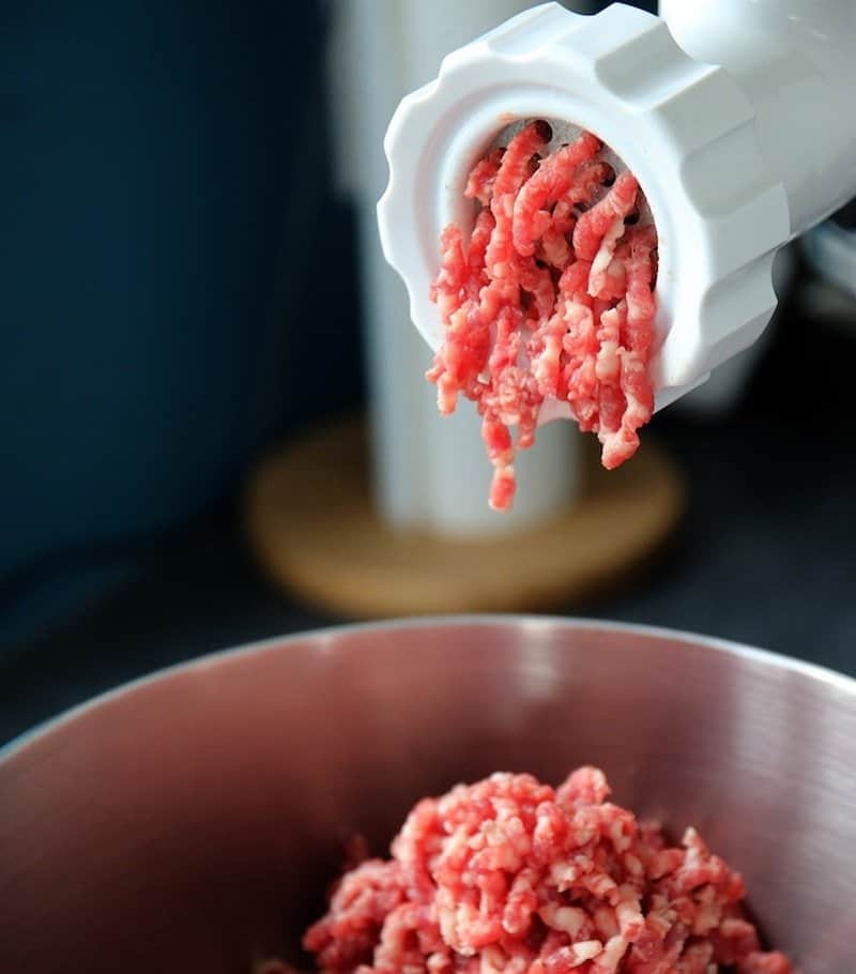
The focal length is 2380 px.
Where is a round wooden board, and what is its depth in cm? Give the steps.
Location: (437, 569)
Edges: (250, 534), (661, 541)
Span in the image = √((661 − 250)² + (541 − 534)²) = 411 px
Real span ≈ 14.5 cm
Depth = focal length × real span ÷ span in the image = 2380 × 14.5 ÷ 411 = 84.0 cm
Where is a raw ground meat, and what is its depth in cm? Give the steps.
Location: (547, 299)
Edges: (508, 507), (547, 125)
Span in the image = √((547 − 508)² + (507 − 125)²) = 384 px
Real span ≈ 7.7 cm
Depth = focal length × real span ÷ span in the image = 2380 × 7.7 ÷ 384 = 47.7 cm
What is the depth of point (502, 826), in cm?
52.8
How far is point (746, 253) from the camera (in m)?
0.45
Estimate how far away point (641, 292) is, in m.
0.47
